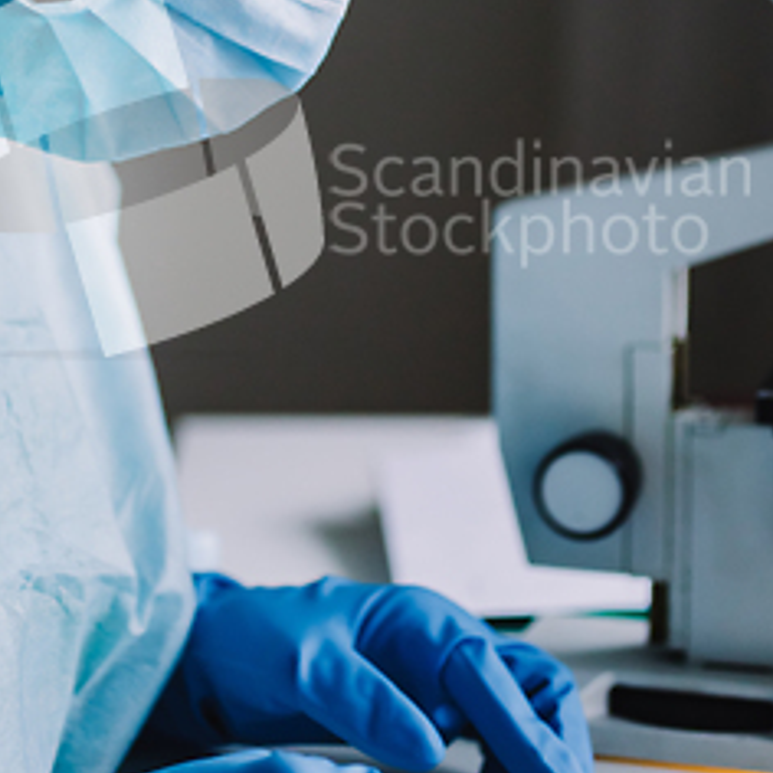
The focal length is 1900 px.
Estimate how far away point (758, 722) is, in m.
0.62
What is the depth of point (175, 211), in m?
0.62
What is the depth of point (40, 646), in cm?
55.1
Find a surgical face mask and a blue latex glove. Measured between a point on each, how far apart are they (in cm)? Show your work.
Surgical face mask: at (139, 24), depth: about 54.9 cm
Blue latex glove: at (375, 682), depth: about 58.1 cm
Gap in the image plane: about 21.1 cm
Depth gap = 58.1 - 54.9 = 3.2 cm
Distance = sqrt(gap in the image plane^2 + depth gap^2) = sqrt(21.1^2 + 3.2^2) = 21.3 cm
